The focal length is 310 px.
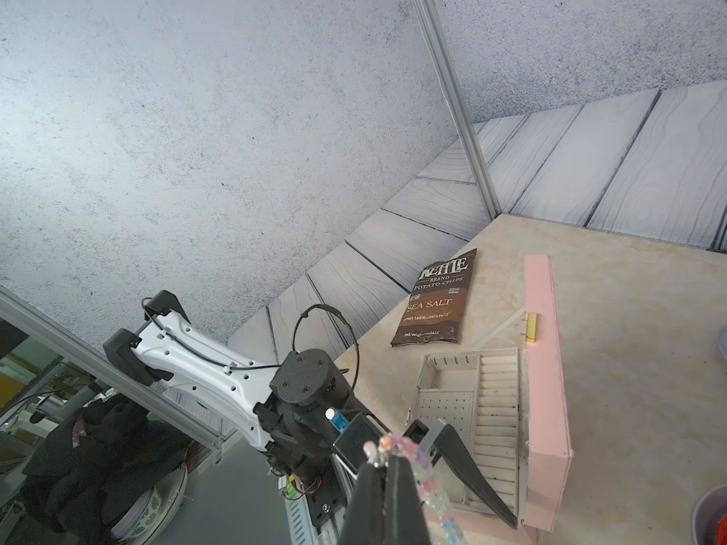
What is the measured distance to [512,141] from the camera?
2.421ft

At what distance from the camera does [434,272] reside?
823 mm

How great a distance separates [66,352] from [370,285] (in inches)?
25.68

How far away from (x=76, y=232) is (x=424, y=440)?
26.96 inches

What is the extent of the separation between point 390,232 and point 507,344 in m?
0.399

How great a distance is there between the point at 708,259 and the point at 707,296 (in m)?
0.076

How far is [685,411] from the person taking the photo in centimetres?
35.9

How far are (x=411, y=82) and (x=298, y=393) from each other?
72.0 centimetres

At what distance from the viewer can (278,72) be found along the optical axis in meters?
0.637

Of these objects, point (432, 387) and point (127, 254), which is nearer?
point (432, 387)

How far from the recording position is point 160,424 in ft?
2.701

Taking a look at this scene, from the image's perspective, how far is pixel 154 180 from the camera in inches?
23.90

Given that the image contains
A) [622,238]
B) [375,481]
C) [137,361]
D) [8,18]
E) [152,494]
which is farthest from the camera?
[152,494]

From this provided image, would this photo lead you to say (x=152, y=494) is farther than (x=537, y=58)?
Yes

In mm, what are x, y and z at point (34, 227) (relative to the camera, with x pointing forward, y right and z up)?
(559, -563, 70)

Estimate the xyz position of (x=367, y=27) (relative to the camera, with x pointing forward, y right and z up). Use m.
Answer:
(0.677, 0.010, 0.477)

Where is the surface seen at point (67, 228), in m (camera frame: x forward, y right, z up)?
(0.576, -0.524, 0.072)

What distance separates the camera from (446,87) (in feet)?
2.499

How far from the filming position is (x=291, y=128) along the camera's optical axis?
674 mm

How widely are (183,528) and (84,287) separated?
528mm

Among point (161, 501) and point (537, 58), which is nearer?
point (537, 58)

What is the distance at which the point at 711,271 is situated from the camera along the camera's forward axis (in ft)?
1.506

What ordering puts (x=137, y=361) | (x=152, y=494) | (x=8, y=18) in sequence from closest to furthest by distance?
(x=137, y=361) < (x=8, y=18) < (x=152, y=494)
